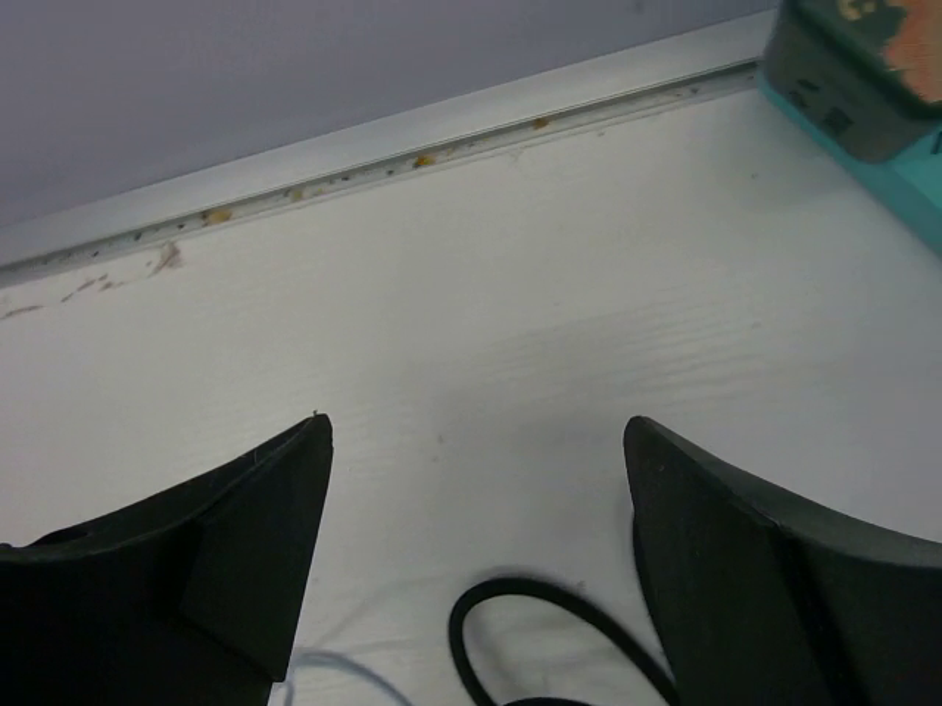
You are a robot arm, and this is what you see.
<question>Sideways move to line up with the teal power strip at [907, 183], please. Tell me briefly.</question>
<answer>15.0 centimetres right, approximately.</answer>
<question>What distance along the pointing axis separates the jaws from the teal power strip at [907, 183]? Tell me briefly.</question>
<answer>Approximately 9.5 centimetres.</answer>
